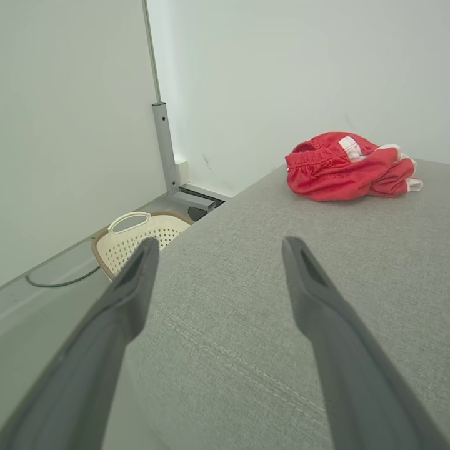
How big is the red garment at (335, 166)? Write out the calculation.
Physical size ≈ 14.9 cm
Edges: (288, 170), (413, 160)
Size in the image = √((413 - 288)² + (170 - 160)²) = 125 px
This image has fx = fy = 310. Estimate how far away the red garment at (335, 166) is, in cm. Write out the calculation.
Depth = focal length × physical size / size in the image = 310 × 14.9 / 125 = 37.0 cm
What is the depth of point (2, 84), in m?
0.598
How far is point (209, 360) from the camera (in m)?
0.263
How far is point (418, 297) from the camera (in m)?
0.253
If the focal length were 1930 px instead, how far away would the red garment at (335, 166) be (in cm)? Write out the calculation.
Depth = focal length × physical size / size in the image = 1930 × 14.9 / 125 = 230.1 cm
